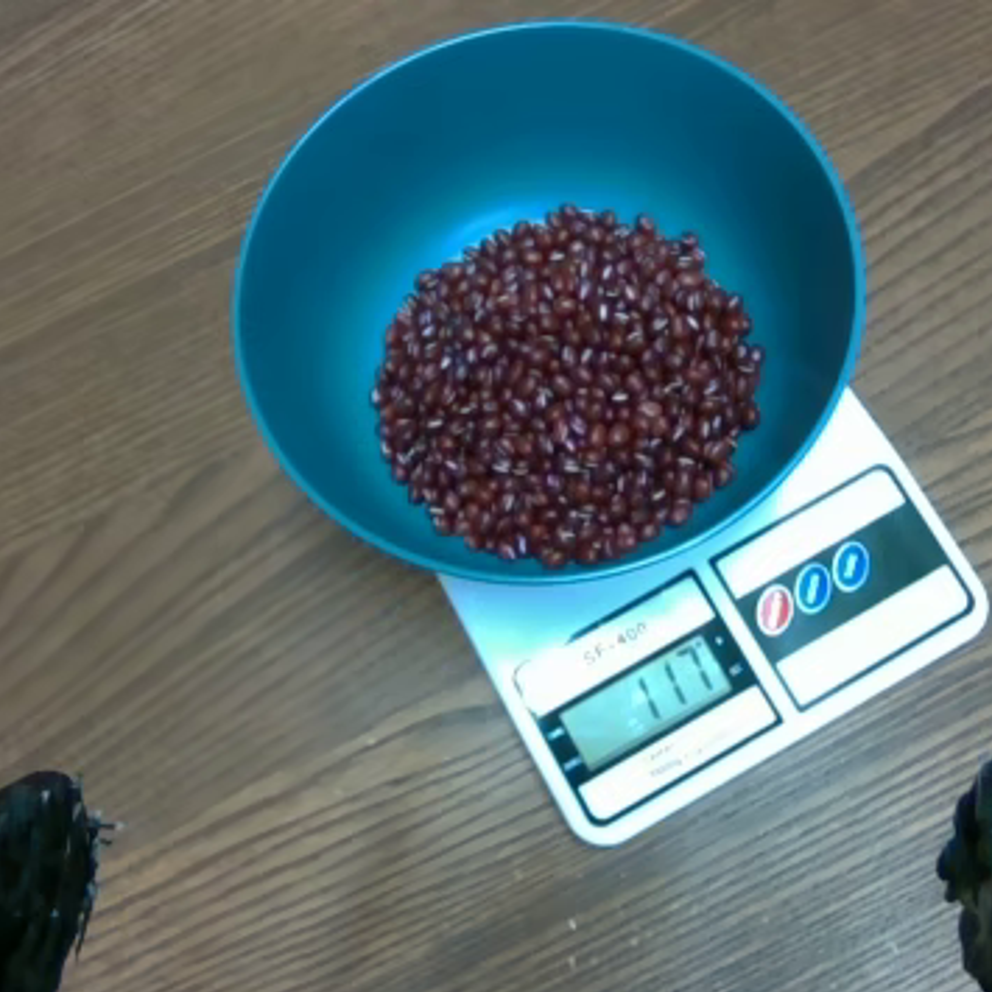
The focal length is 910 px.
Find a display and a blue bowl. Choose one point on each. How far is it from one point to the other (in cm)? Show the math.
Display: pixel (677, 686), depth ≈ 28.8 cm
Blue bowl: pixel (546, 113), depth ≈ 28.8 cm
Offset in the image plane ≈ 18.6 cm
Depth offset = 28.8 − 28.8 = 0.0 cm
Distance = √(offset in the image plane² + depth offset²) = √(18.6² + 0.0²) = 18.6 cm
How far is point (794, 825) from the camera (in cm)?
28.8
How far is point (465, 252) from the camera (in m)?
0.31
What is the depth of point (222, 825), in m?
0.30
